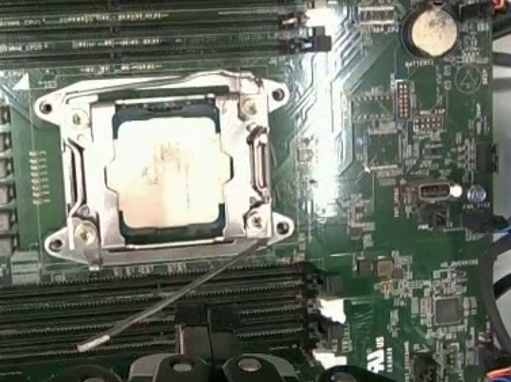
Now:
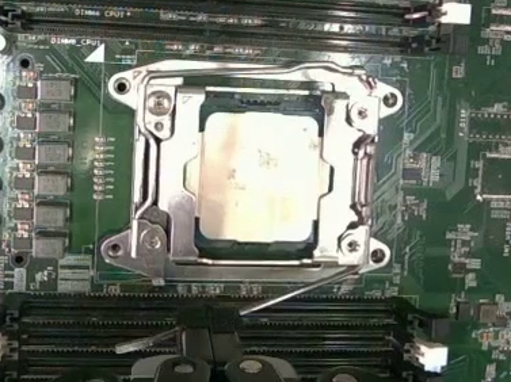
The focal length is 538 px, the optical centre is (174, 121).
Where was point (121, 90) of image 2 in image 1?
[46, 110]
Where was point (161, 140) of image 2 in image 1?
[84, 149]
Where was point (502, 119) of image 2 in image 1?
[379, 101]
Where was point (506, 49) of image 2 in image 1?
[376, 40]
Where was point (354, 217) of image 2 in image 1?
[257, 197]
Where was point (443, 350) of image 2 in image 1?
[340, 301]
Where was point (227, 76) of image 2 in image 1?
[134, 89]
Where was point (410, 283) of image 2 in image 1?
[314, 249]
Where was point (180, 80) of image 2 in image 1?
[95, 97]
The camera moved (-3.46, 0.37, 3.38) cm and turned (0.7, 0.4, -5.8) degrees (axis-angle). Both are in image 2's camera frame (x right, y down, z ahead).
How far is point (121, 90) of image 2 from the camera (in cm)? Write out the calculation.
Same point in image 1: (46, 110)
Lens distortion: small
Without the rotation = (46, 110) rotated by (-0.7, -0.4, 5.8) degrees = (44, 103)
Disparity in x = 44 - 121 = -77 px
Pixels from centre = 44 - 174 = -130 px
Depth = (focal length * move right - pixels from centre * move ahead) / disparity = (538 * (-3.46) - (-130) * 3.38) / (-77) = (-1861.48 - (-439.4)) / (-77) = -1422.08 / (-77) = 18.5 cm
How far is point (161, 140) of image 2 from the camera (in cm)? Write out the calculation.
Same point in image 1: (84, 149)
Lens distortion: small
Without the rotation = (84, 149) rotated by (-0.7, -0.4, 5.8) degrees = (77, 146)
Disparity in x = 77 - 161 = -84 px
Pixels from centre = 77 - 174 = -97 px
Depth = (focal length * move right - pixels from centre * move ahead) / disparity = (538 * (-3.46) - (-97) * 3.38) / (-84) = (-1861.48 - (-327.86)) / (-84) = -1533.62 / (-84) = 18.3 cm
